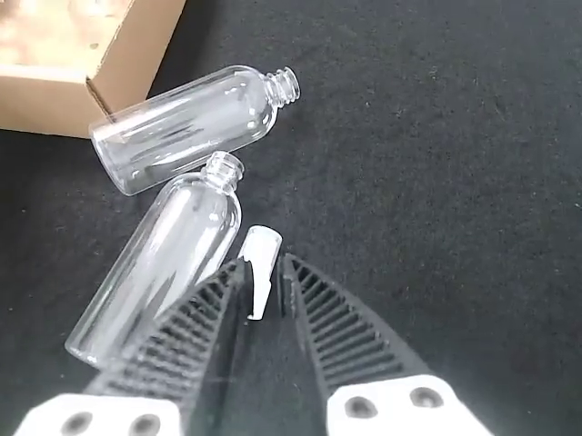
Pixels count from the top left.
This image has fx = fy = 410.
The surface at column 115, row 399 to the surface at column 56, row 302, how far? (in inches) Tell me briefly.
Answer: 6.0 inches or so.
Say the depth of the surface at column 115, row 399. (in inches) Tell me briefly.
Answer: Looks like 3.2 inches.
Please tell me the depth of the surface at column 48, row 271 as seen from the camera. (in inches) Answer in a sentence.
Answer: Its depth is about 8.4 inches.
Which has the lower depth value, the surface at column 568, row 325 or the surface at column 505, row 115? Answer in a sentence.
Answer: It's the surface at column 568, row 325.
From where this photo was taken, how far away is the surface at column 222, row 194? (in inches) Tell me briefly.
Answer: Depth: 7.2 inches.
how far is the surface at column 222, row 194 from the surface at column 568, row 325 in real life
(in inches) Tell me briefly.
Answer: Looks like 6.7 inches.
Tell me the distance between the camera and the surface at column 197, row 85. (in inches) Tell me briefly.
Answer: Estimated at 8.6 inches.
Estimate the distance between the camera and the surface at column 56, row 302. (in inches) Tell me briefly.
Answer: 8.1 inches, roughly.
